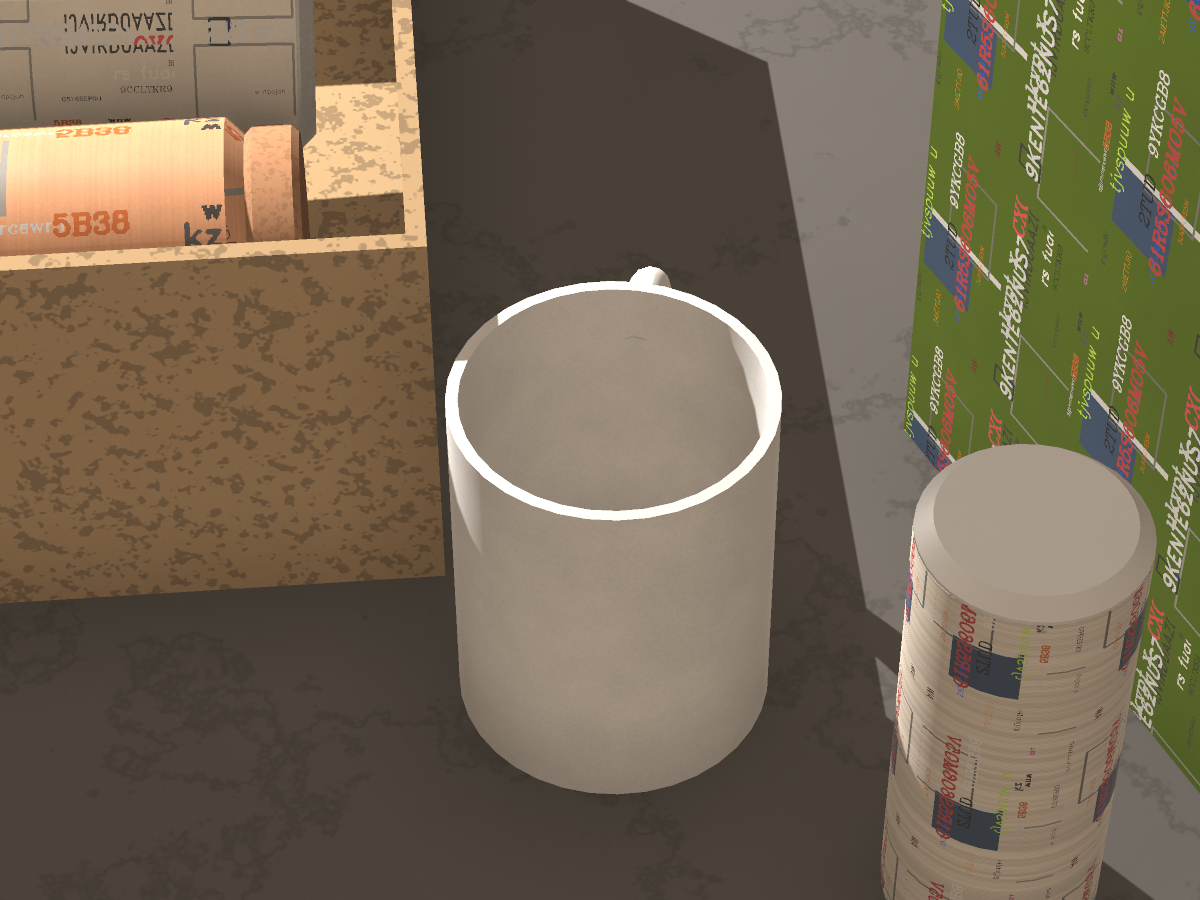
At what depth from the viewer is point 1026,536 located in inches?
28.24

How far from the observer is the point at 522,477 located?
85.5 cm

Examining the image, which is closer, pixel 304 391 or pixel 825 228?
pixel 304 391

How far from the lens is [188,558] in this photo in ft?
2.88

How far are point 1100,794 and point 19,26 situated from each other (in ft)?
1.20

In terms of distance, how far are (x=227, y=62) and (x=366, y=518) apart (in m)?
0.14

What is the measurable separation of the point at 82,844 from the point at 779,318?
0.860 feet

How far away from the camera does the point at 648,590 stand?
0.78 m

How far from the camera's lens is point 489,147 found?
101.1 cm

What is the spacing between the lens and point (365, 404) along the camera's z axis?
2.757 feet

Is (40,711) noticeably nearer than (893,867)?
No

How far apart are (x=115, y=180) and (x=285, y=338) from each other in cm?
9.2

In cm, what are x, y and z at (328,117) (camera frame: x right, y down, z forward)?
(-8.3, -10.2, 101.6)

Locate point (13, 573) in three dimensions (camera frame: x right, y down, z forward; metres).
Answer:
(-0.155, 0.033, 0.875)

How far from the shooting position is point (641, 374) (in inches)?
33.01

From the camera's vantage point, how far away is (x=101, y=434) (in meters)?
0.84
